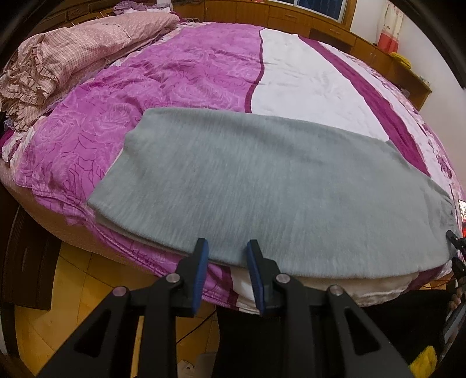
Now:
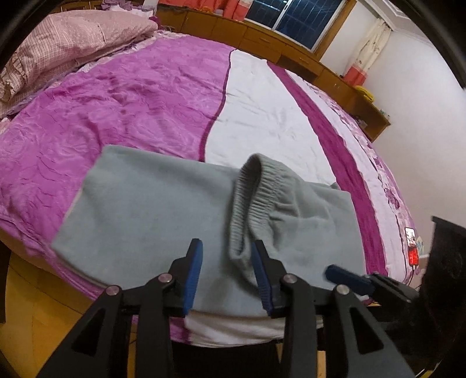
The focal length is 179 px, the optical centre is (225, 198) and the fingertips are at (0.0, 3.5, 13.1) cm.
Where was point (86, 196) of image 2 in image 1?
[127, 154]
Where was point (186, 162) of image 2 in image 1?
[232, 113]
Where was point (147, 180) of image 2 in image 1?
[191, 132]
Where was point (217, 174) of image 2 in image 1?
[266, 122]
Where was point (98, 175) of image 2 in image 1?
[139, 133]
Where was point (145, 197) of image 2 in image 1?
[189, 147]
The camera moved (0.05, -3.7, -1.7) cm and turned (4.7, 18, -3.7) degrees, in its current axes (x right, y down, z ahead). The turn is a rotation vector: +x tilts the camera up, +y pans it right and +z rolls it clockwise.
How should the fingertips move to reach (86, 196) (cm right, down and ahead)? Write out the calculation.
Same point in image 1: (127, 154)
Lens distortion: too large to triangulate
Depth: about 13.0 cm
Right of the camera: about -13.0 cm
Down from the camera: about -0.2 cm
Offset = (right, down, depth) - fingertips = (-13.0, -0.2, 13.0) - (0.0, 3.5, 13.1) = (-13.0, -3.7, -0.1) cm
Would the fingertips close on that exact spot? no
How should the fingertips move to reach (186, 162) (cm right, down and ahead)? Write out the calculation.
Same point in image 1: (232, 113)
Lens distortion: too large to triangulate
Depth: about 19.5 cm
Right of the camera: about -4.3 cm
Down from the camera: about -4.1 cm
Offset = (right, down, depth) - fingertips = (-4.3, -4.1, 19.5) - (0.0, 3.5, 13.1) = (-4.3, -7.6, 6.4) cm
Would the fingertips close on that exact spot? no
